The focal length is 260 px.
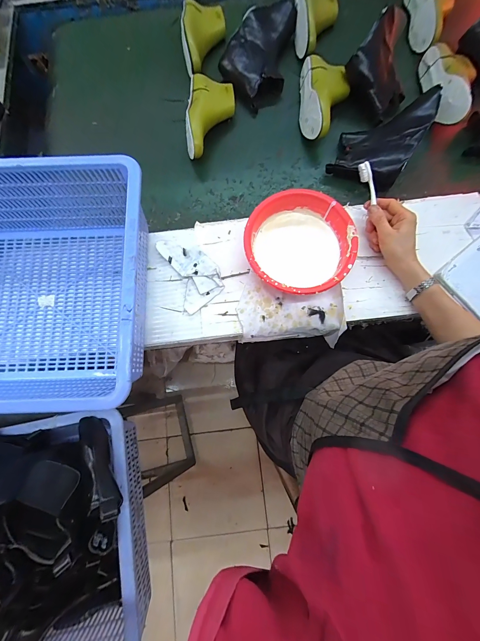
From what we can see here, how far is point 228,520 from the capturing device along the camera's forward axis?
3.588 feet

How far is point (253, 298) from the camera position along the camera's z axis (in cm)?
49.5

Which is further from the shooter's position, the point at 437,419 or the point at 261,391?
the point at 261,391

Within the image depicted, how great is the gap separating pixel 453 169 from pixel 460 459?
2.400 ft

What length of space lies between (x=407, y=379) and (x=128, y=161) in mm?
464

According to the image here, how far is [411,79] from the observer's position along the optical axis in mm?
613

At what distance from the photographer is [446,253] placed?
51.0 cm

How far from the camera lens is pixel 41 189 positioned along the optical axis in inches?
17.26

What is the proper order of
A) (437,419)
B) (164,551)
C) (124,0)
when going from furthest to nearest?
(164,551) > (124,0) > (437,419)

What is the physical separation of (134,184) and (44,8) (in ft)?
2.754

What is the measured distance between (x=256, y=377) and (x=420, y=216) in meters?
0.473

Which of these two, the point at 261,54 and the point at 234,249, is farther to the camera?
the point at 261,54

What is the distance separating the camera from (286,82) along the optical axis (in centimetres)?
64.1

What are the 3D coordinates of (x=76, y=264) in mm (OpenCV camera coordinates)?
(-330, -113, 523)

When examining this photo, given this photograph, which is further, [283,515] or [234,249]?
[283,515]

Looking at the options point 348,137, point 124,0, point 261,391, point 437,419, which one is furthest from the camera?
point 124,0

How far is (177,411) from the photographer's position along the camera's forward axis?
47.08 inches

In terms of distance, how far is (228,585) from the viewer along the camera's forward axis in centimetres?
21.7

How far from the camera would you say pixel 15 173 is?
1.334 feet

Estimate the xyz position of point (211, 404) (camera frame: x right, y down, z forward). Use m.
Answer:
(-0.135, 0.391, 1.207)

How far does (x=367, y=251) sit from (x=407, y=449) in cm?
43.2

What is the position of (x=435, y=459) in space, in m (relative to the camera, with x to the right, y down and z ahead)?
(0.121, 0.086, 0.161)

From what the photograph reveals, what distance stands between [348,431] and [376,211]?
1.370 feet
